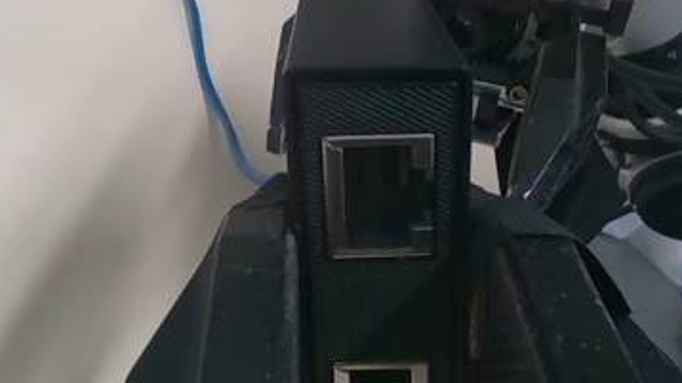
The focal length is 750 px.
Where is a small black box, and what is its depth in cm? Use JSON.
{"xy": [378, 92], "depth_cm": 8.1}
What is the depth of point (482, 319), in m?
0.081
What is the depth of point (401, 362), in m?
0.087
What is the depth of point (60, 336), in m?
0.243
